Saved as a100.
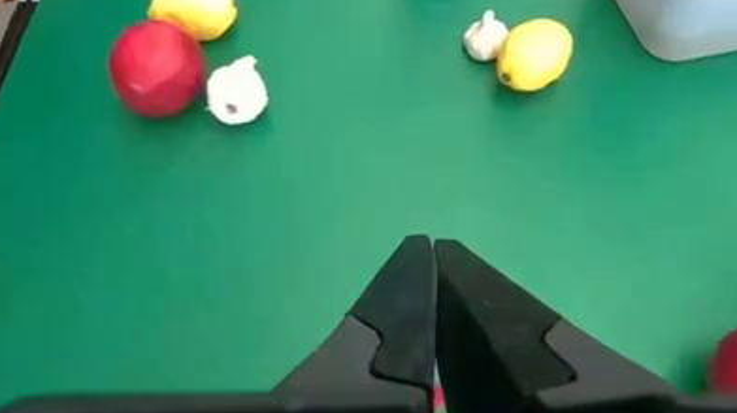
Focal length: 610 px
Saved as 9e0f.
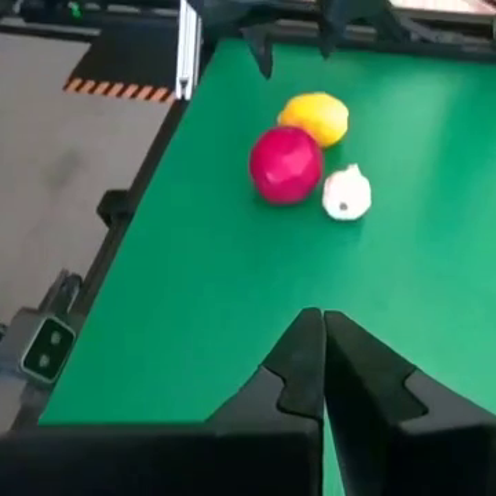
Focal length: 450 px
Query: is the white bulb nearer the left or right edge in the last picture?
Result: right
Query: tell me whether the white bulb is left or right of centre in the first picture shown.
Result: left
